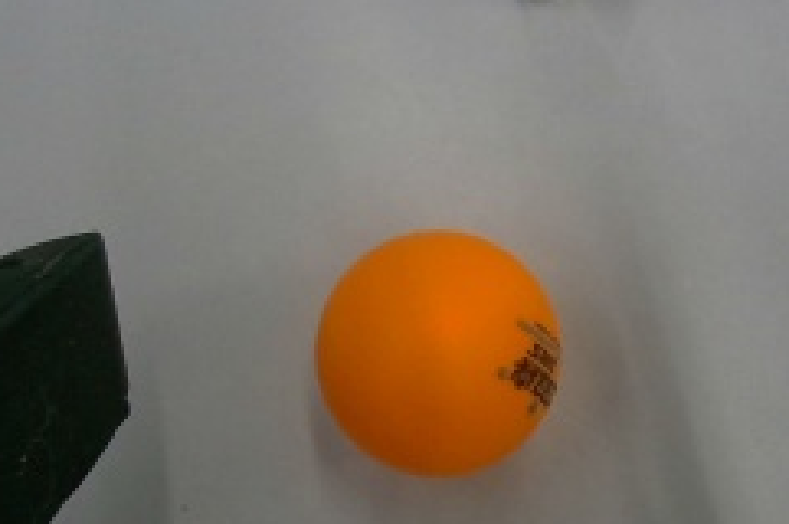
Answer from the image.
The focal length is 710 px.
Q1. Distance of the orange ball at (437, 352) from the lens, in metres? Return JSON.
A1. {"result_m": 0.102}

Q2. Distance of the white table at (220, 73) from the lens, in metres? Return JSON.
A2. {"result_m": 0.157}

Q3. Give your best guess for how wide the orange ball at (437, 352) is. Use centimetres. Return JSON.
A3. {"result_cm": 3.7}

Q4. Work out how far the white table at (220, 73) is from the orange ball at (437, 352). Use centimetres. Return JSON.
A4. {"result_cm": 9.0}

